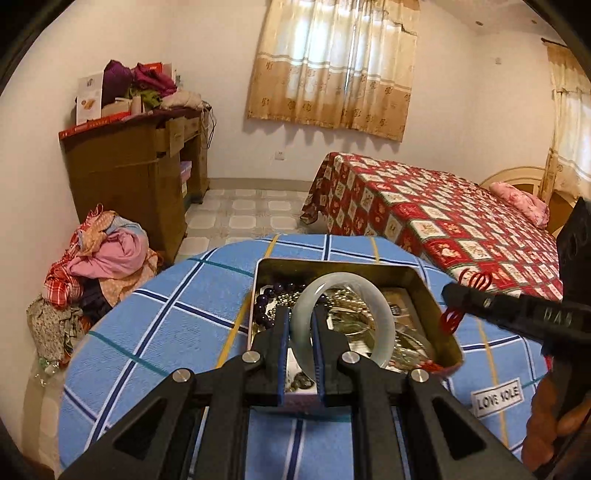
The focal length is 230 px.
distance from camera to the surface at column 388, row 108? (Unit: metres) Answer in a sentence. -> The surface at column 388, row 108 has a depth from the camera of 1.720 m.
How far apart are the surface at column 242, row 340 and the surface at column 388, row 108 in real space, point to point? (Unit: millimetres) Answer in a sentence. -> The real-world distance between the surface at column 242, row 340 and the surface at column 388, row 108 is approximately 2305 mm.
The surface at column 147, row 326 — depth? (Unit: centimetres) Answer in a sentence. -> The surface at column 147, row 326 is at a depth of 18.9 cm.
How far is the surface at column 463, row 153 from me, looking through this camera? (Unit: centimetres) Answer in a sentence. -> The camera sees the surface at column 463, row 153 at a depth of 202.0 cm.
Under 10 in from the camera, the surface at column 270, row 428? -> Yes.
